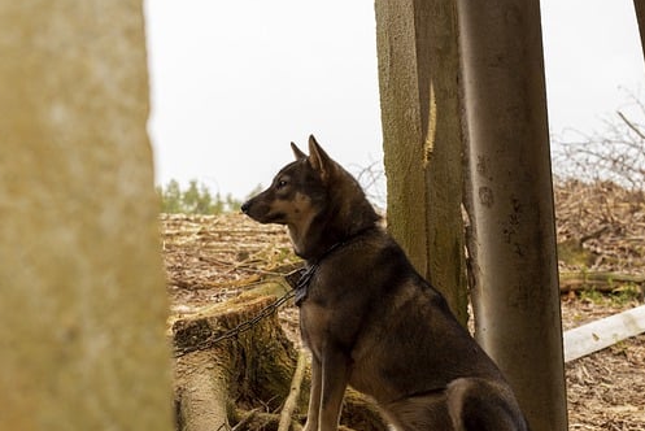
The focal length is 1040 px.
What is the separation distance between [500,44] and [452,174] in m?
0.71

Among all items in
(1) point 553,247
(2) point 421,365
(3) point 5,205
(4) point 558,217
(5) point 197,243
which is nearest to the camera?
(3) point 5,205

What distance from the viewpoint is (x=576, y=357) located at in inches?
320

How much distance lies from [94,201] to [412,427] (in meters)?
3.51

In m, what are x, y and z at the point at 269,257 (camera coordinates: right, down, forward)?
(-0.41, 0.32, 8.02)

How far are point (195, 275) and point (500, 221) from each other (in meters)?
3.19

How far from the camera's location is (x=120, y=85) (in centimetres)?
137

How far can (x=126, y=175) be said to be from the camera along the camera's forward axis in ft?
4.49

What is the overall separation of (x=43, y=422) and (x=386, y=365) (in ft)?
11.4

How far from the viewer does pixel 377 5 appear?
5.27 metres

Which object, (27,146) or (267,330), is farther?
(267,330)

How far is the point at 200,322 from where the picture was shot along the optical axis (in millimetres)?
5786

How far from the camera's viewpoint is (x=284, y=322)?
749 cm

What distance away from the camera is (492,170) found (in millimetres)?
5383

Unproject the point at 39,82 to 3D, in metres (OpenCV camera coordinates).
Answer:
(-0.35, -0.17, 1.28)

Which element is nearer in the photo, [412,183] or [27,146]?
[27,146]

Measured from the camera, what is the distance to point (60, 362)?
4.19ft

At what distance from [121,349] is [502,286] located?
4232 millimetres

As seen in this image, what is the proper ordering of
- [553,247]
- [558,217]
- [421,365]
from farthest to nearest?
[558,217]
[553,247]
[421,365]

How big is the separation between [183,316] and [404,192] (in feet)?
5.63

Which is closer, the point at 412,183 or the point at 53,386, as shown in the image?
the point at 53,386

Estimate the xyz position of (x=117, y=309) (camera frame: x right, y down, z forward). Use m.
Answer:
(-0.27, 0.12, 1.34)

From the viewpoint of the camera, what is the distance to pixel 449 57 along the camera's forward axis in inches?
208
